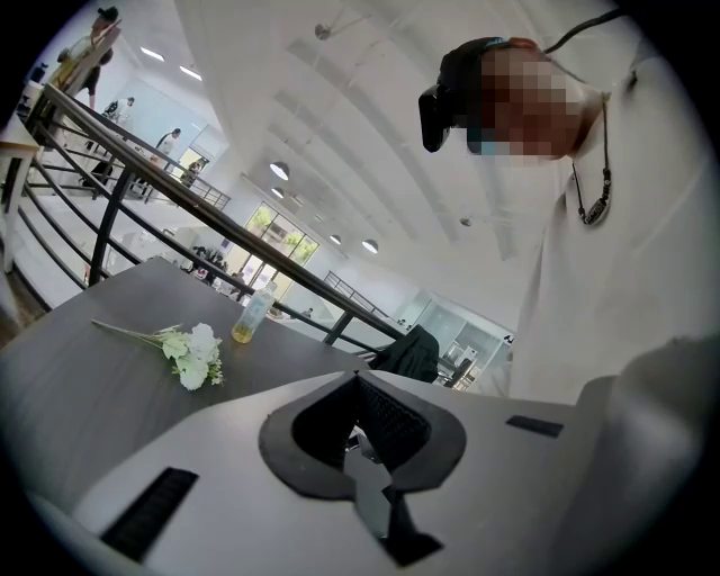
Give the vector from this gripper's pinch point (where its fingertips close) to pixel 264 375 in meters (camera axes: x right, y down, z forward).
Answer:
(-0.266, 0.196, 0.302)

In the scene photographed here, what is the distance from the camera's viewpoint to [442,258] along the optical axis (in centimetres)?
453.5

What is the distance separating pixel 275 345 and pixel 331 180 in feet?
18.300

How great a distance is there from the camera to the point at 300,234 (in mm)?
6756

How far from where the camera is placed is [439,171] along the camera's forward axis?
273.3 centimetres

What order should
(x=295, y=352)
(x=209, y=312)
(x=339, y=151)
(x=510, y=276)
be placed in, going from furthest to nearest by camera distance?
1. (x=339, y=151)
2. (x=510, y=276)
3. (x=295, y=352)
4. (x=209, y=312)

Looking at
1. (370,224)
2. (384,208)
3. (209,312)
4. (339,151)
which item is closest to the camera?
(209,312)

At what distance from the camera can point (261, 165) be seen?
4.986 metres

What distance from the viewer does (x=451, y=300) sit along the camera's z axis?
375.4 centimetres

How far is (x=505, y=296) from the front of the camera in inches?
111.86

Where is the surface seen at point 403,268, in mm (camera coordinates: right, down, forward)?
(1535, -618, 5433)

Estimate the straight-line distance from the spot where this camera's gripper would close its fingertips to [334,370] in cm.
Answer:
68.5

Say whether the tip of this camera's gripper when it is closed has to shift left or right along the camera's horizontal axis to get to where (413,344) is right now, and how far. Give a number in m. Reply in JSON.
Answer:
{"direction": "right", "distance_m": 0.393}

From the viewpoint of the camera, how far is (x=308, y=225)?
6.801 meters

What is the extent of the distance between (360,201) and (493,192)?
13.145 ft

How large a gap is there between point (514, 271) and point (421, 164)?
9.949 ft

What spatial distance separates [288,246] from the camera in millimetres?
6643

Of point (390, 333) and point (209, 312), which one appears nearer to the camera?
point (209, 312)

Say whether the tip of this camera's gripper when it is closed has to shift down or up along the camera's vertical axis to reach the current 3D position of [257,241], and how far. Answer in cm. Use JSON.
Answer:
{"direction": "up", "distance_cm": 25.7}

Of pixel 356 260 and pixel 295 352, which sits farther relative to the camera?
pixel 356 260

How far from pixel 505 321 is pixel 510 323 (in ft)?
0.328

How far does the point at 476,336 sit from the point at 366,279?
13.897 ft

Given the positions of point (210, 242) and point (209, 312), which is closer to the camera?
point (209, 312)

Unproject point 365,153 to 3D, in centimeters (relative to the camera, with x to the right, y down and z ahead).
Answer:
(20.0, -316.8, 339.8)

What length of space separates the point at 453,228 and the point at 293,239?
19.333ft

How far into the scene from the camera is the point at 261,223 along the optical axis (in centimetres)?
604.9

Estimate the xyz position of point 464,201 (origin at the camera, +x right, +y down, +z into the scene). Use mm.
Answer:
(2218, -1763, 2940)
